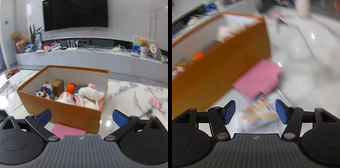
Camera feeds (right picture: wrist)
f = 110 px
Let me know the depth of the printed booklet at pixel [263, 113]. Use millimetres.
It's 191mm away.
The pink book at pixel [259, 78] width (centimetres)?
Something like 9.6cm.
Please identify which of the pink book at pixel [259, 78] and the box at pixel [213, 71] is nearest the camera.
The closer one is the box.
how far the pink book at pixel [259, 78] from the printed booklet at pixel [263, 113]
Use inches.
About 3.0in.
